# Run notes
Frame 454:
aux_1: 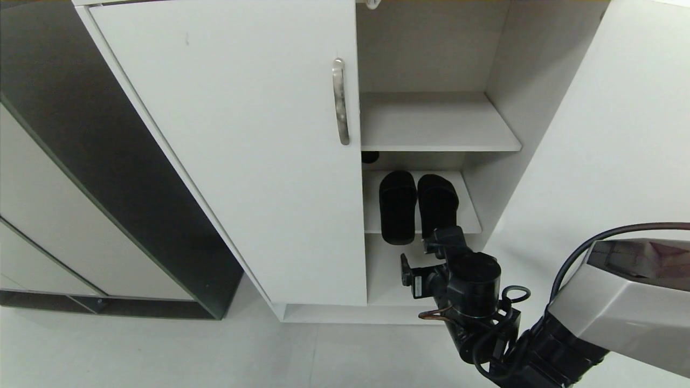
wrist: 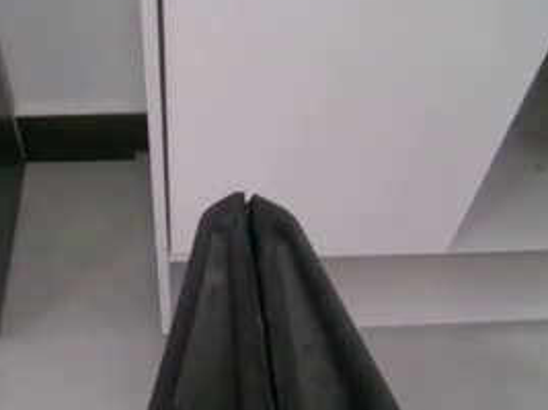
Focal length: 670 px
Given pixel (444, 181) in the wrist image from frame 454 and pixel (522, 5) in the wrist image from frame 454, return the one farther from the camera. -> Pixel (444, 181) in the wrist image from frame 454.
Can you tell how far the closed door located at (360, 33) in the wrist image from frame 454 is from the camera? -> 417 millimeters.
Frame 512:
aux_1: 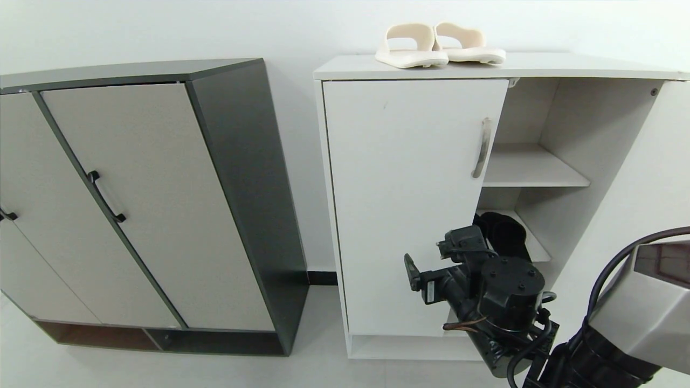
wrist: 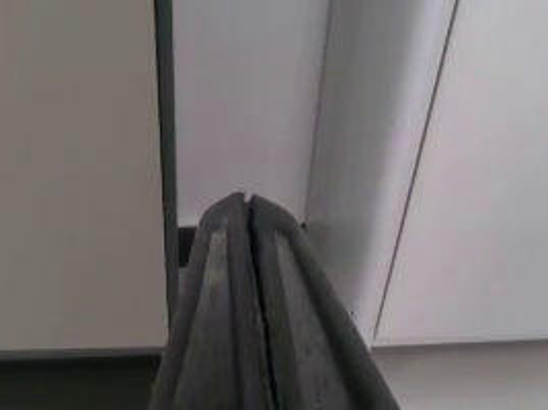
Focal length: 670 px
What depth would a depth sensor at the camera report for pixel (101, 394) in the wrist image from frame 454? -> 606 millimeters.
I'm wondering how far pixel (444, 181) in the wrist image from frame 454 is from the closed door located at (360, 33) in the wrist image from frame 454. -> 154 millimeters.
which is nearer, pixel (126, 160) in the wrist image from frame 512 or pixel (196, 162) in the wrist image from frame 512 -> Pixel (126, 160) in the wrist image from frame 512.
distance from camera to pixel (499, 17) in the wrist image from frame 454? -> 419 millimeters.
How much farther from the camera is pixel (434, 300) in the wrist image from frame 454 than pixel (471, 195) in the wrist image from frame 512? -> 143 millimeters.
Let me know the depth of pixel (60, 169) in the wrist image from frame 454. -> 780 millimeters.
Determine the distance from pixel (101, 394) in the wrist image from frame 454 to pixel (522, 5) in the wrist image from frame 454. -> 463 millimeters.
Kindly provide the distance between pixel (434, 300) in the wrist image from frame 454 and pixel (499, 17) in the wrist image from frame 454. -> 329 millimeters.
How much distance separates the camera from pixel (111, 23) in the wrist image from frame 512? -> 410 millimeters.
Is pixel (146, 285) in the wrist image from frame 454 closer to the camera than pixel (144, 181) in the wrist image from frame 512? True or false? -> False.
